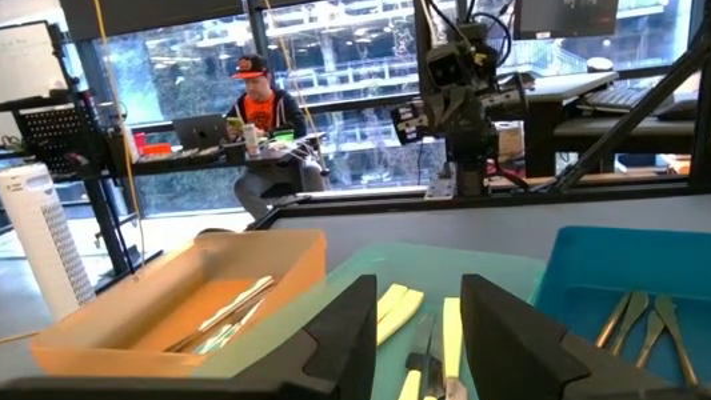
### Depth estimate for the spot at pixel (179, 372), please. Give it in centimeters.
Approx. 32 cm.

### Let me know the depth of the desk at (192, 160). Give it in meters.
Approx. 2.25 m.

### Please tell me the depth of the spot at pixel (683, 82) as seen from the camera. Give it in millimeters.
Approx. 629 mm.

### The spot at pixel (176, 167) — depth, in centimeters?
Approx. 227 cm.

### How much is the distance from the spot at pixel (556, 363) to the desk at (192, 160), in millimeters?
Approx. 2365 mm.

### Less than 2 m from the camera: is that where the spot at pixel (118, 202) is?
No.

